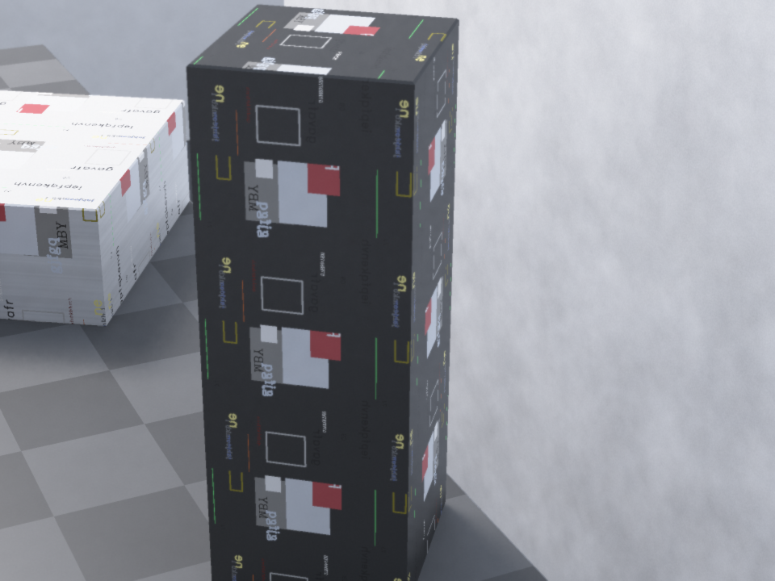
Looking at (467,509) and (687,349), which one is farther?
(687,349)

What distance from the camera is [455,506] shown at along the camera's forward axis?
2.022 ft

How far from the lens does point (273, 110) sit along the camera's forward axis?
1.584 feet

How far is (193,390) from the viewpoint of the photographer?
2.292ft

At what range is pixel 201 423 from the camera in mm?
673

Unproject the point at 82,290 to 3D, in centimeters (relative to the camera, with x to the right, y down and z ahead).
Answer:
(-14.6, 0.0, 74.7)

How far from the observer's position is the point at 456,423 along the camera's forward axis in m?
1.106

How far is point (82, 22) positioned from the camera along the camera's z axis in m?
3.329

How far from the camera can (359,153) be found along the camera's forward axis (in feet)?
1.583

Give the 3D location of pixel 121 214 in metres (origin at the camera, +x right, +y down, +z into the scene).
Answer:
(-0.131, -0.038, 0.767)

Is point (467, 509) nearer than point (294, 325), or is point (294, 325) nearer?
point (294, 325)

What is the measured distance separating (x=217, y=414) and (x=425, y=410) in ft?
0.238

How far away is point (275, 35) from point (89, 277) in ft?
0.874

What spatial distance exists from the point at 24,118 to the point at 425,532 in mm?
384

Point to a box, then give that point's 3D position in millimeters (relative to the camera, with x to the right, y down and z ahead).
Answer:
[324,289], at (-20, 0, 505)

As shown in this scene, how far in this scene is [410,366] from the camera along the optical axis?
511mm

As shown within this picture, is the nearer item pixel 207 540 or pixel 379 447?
pixel 379 447

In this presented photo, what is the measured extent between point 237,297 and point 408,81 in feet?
0.317
